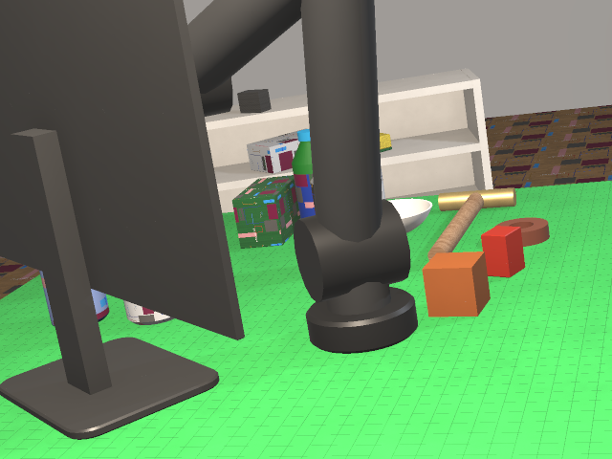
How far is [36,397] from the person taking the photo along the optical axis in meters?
1.172

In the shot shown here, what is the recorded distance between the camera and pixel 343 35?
104.9 centimetres

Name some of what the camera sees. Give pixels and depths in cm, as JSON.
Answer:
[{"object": "hammer", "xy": [468, 213], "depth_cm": 155.4}]

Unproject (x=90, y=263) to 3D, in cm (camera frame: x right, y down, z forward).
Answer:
(-21.5, 3.4, 112.7)

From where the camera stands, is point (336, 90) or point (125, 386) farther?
point (125, 386)

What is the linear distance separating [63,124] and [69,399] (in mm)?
281

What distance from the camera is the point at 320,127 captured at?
1.104 m

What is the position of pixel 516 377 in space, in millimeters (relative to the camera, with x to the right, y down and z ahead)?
(196, 137, 1052)

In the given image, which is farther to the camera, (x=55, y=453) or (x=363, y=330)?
(x=363, y=330)

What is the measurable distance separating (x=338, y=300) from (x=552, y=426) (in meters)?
0.313

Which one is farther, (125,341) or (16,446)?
(125,341)

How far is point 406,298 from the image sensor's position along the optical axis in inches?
47.60

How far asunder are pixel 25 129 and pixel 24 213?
0.112m

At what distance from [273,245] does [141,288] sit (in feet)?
1.971

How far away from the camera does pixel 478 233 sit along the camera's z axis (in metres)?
1.530

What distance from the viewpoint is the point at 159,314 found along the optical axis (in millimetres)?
1367

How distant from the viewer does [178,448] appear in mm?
1018

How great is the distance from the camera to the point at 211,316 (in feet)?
3.112
